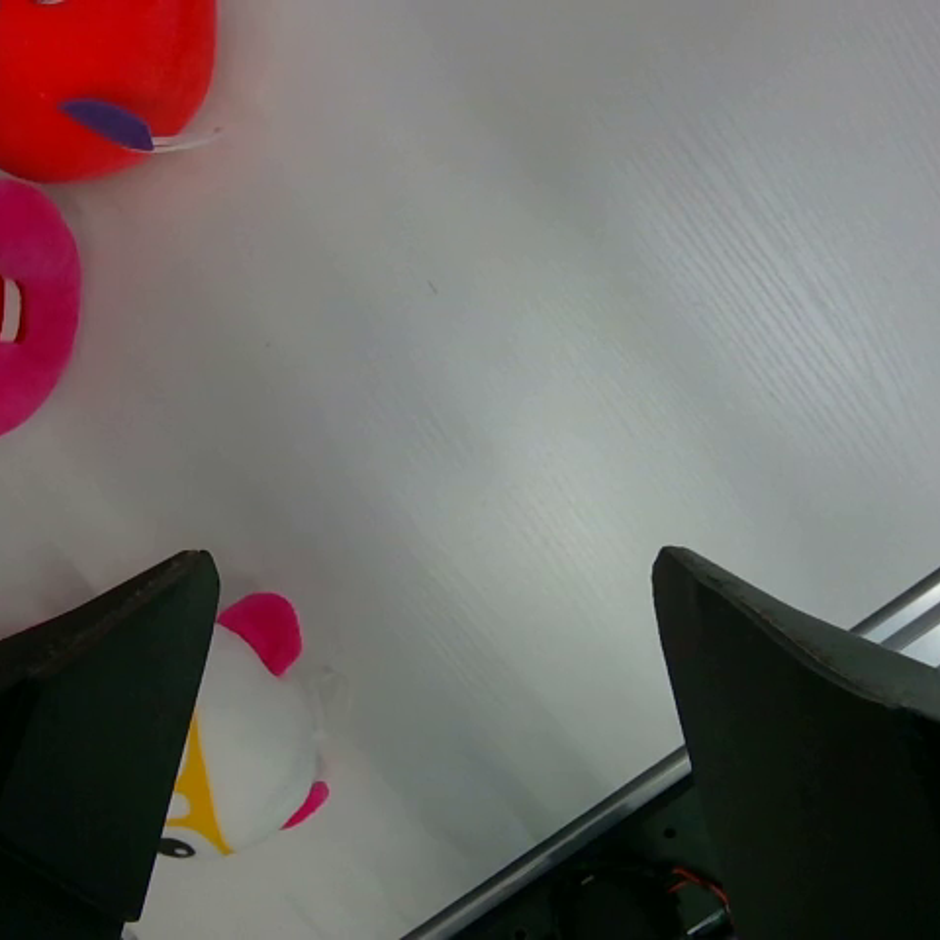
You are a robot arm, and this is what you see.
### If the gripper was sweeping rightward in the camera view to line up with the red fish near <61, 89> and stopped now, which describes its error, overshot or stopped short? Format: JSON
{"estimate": "overshot"}

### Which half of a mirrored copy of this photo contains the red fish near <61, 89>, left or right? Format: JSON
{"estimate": "right"}

